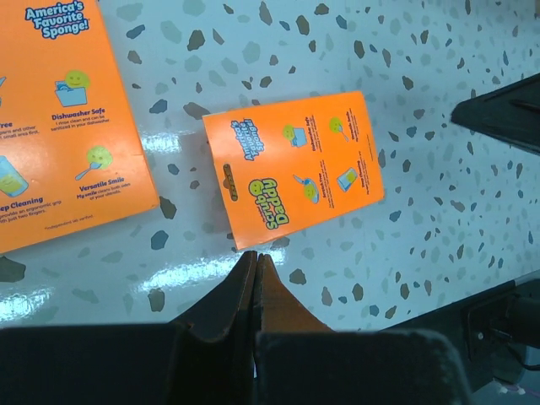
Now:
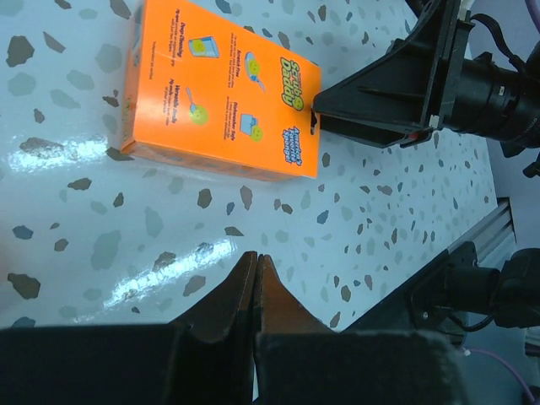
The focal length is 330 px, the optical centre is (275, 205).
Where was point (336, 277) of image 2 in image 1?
[398, 273]
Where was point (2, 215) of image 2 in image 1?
[164, 153]
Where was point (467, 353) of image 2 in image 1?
[522, 391]
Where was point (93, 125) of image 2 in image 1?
[232, 100]
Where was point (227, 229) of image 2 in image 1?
hidden
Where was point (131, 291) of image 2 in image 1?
hidden
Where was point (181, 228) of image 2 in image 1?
hidden
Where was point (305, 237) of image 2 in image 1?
[377, 229]
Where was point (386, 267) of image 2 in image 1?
[447, 279]
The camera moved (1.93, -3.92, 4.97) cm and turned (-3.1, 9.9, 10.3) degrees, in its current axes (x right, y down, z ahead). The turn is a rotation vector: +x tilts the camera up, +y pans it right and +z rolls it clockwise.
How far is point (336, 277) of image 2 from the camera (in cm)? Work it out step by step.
Match in image 1: (398, 273)
Lens distortion: small
With the camera's turn undone = (398, 273) rotated by (3.1, -9.9, -10.3) degrees = (344, 235)
Parallax in y = 235 - 277 = -42 px
Pixels from centre = 235 - 205 = 30 px
Depth = (focal length * move down - pixels from centre * move ahead) / parallax = (330 * (-3.92) - 30 * 4.97) / (-42) = (-1293.6 - 149.1) / (-42) = -1442.7 / (-42) = 34.4 cm
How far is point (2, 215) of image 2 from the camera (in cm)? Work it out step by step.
Match in image 1: (164, 153)
Lens distortion: small
With the camera's turn undone = (164, 153) rotated by (3.1, -9.9, -10.3) degrees = (85, 158)
Parallax in x = 85 - 2 = 83 px
Pixels from centre = 85 - 275 = -190 px
Depth = (focal length * move right - pixels from centre * move ahead) / parallax = (330 * 1.93 - (-190) * 4.97) / 83 = (636.9 - (-944.3)) / 83 = 1581.2 / 83 = 19.1 cm
